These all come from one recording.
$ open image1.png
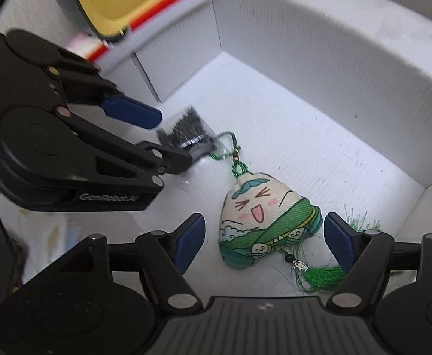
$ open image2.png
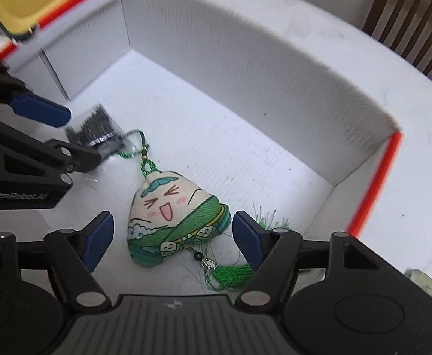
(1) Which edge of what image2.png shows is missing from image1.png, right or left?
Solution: right
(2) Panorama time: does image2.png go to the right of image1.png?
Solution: yes
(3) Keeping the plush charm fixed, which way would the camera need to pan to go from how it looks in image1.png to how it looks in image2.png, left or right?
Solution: right
